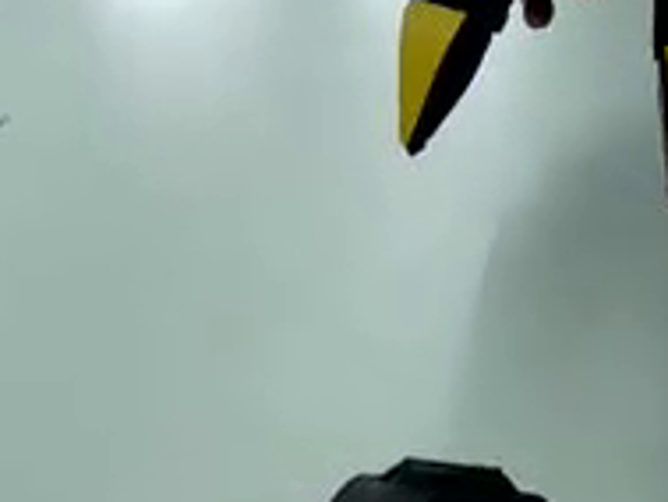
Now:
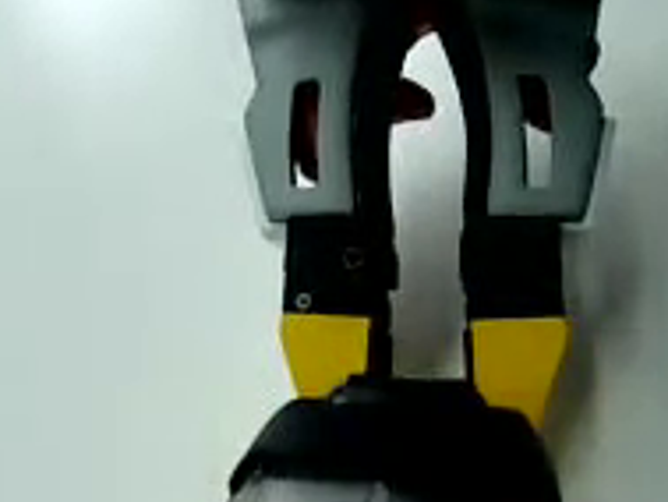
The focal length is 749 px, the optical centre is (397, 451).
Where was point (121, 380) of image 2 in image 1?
[206, 407]
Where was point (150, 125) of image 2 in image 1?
[239, 165]
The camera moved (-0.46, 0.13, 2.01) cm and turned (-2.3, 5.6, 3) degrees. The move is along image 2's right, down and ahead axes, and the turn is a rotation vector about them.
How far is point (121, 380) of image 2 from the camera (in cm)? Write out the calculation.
Match in image 1: (206, 407)
Lens distortion: too large to triangulate
Depth by eye ≈ 20.9 cm
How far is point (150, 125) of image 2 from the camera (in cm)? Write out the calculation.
Match in image 1: (239, 165)
Lens distortion: too large to triangulate
Depth by eye ≈ 30.4 cm
